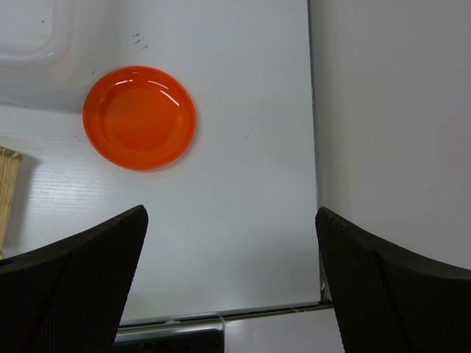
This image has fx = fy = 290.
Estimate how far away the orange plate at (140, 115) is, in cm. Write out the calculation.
Real span ≈ 15.1 cm
Edges: (83, 118), (195, 118)
Apparent span = 195 - 83 = 112 px
Distance from the camera = focal length * real span / apparent span = 290 * 15.1 / 112 = 39.1 cm
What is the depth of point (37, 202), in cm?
36.7
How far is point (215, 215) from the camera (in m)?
0.428
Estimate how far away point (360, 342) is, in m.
0.092
